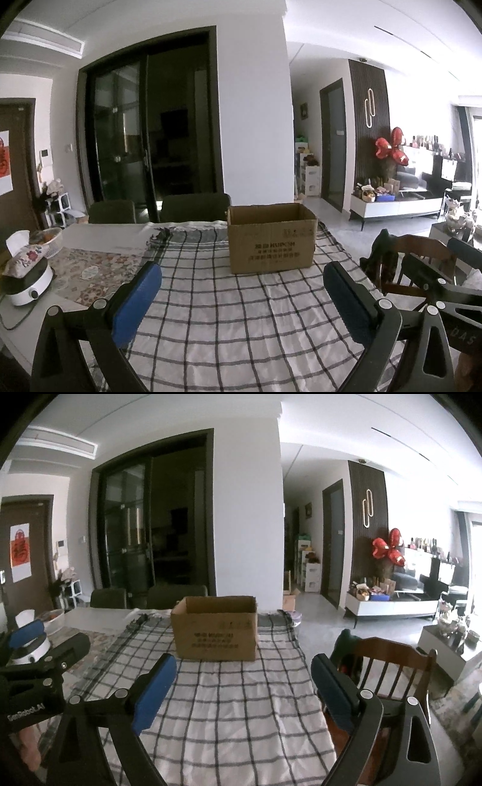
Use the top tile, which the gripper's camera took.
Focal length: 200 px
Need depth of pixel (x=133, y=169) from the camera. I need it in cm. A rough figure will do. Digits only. 170
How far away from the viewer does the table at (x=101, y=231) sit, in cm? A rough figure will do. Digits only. 81
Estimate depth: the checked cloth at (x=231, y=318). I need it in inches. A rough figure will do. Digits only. 14
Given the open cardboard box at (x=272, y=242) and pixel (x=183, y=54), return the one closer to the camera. open cardboard box at (x=272, y=242)
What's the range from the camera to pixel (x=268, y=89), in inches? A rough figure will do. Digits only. 56
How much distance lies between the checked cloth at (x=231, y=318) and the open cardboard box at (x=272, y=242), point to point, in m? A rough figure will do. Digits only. 0.21
